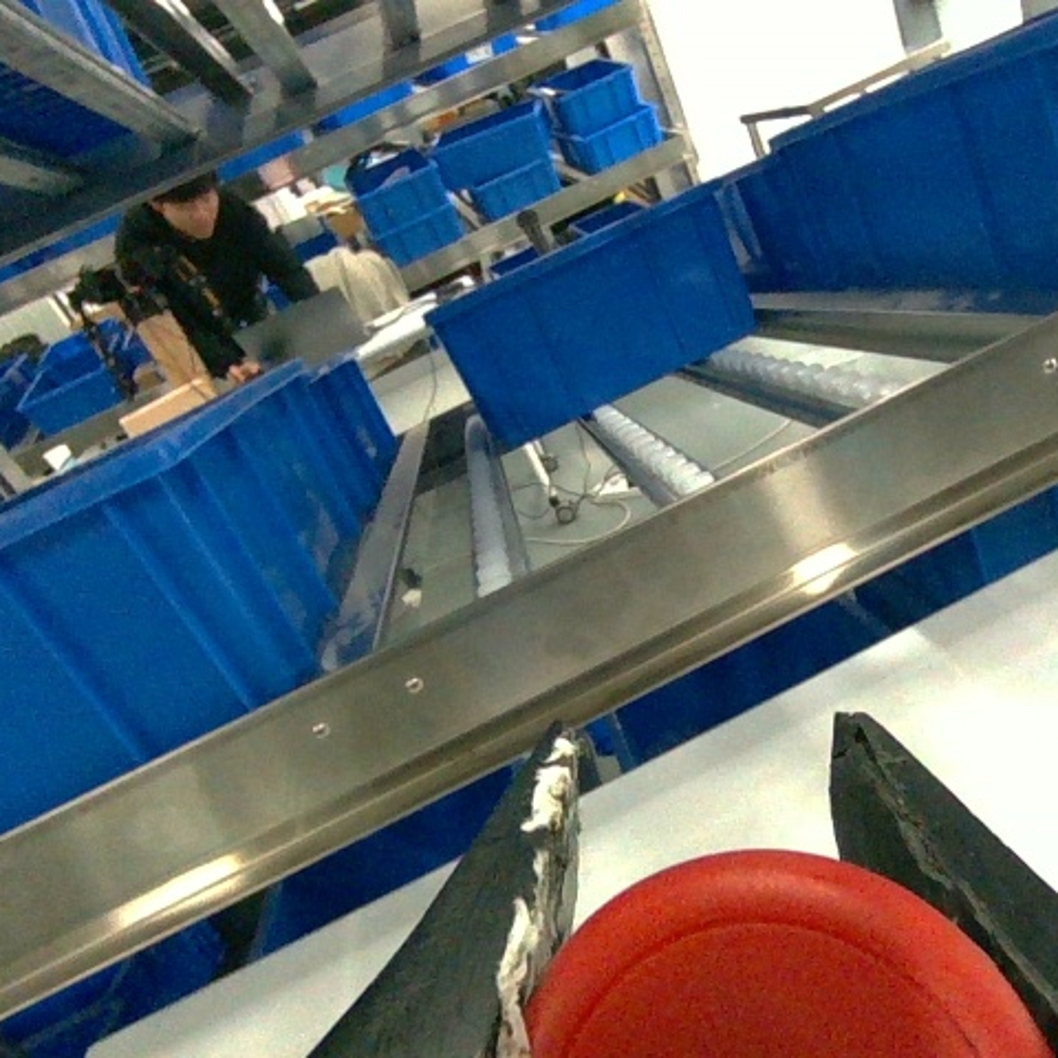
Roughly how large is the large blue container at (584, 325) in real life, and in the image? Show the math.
Physical size ≈ 32.4 cm
Edge pixels: (466, 382), (733, 254)
Size in pixels = sqrt((733 - 466)^2 + (382 - 254)^2) = 296 px
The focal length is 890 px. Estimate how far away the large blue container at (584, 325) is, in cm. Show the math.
Depth = focal length * physical size / size in pixels = 890 * 32.4 / 296 = 97.4 cm
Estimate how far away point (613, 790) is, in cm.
58.5
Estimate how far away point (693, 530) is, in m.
0.498
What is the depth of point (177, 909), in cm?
49.7
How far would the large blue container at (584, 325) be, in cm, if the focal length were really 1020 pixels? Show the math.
Depth = focal length * physical size / size in pixels = 1020 * 32.4 / 296 = 111.6 cm
